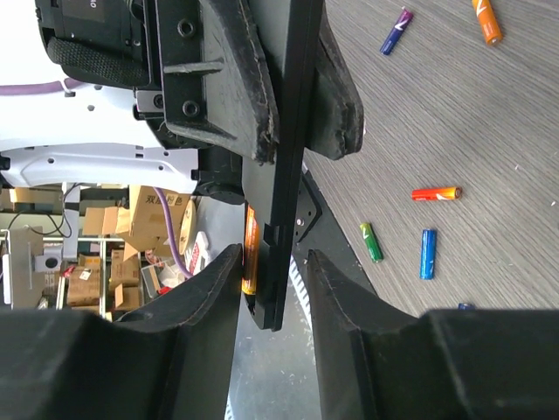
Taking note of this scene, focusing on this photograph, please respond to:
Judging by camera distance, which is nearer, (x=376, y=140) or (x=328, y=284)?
(x=328, y=284)

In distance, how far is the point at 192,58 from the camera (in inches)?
5.33

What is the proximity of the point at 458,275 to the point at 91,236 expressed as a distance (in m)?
3.265

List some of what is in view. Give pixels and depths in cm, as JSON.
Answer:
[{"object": "orange battery", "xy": [251, 252], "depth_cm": 13.2}, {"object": "remote control", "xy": [287, 157], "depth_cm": 9.7}]

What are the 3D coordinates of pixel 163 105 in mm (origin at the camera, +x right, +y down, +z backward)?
(-51, -46, -150)

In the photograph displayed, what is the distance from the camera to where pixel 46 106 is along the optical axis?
268 millimetres

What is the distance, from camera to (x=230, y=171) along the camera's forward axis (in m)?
0.423

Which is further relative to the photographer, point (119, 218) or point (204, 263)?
point (119, 218)

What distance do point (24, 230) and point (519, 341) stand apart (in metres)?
0.821

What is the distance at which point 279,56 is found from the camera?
0.084 meters

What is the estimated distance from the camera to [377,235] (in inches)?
13.94

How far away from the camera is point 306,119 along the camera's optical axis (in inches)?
3.65

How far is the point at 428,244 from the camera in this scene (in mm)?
290

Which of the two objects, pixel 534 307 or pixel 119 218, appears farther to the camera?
pixel 119 218

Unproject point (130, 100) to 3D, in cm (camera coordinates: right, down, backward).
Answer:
(-12.0, -8.7, -27.2)

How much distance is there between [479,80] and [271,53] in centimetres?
24.8

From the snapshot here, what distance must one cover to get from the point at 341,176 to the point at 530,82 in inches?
8.10

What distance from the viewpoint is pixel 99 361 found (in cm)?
3.6
